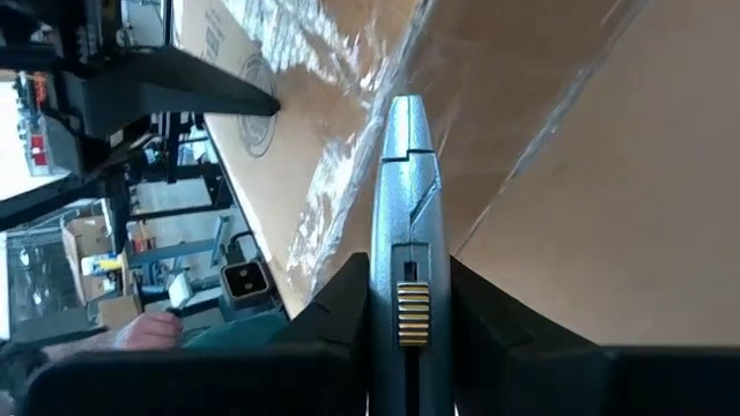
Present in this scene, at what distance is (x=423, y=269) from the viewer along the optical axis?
77mm

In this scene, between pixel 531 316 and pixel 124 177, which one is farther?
pixel 124 177

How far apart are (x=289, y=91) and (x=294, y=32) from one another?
2.5cm

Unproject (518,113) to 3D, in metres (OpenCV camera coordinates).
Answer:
(0.059, -0.037, 0.146)

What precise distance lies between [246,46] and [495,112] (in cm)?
13.5

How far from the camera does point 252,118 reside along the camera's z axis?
0.672 ft

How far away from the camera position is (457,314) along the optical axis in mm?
78

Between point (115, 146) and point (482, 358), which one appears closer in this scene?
point (482, 358)

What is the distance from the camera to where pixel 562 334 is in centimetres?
6.2

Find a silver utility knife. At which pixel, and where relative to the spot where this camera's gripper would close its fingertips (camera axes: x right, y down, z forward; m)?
(402,208), offset (-0.003, -0.018, -0.029)

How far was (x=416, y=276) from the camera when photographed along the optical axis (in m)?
0.08

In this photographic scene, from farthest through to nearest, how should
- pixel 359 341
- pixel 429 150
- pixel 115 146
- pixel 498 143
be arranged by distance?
pixel 115 146
pixel 498 143
pixel 429 150
pixel 359 341

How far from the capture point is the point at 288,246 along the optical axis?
19.1cm

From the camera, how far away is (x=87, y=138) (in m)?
0.18

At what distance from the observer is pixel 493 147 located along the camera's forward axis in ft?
0.50

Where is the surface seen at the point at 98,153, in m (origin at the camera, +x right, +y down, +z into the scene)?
(-0.139, -0.028, 0.192)

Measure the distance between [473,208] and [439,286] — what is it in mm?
112

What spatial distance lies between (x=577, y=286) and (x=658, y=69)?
8.5 cm
